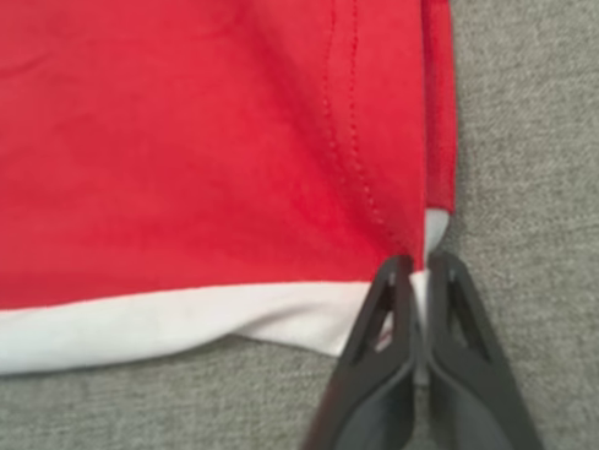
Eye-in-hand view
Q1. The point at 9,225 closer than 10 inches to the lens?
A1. yes

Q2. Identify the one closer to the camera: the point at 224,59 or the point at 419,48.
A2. the point at 419,48

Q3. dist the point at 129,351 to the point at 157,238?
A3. 0.9 inches

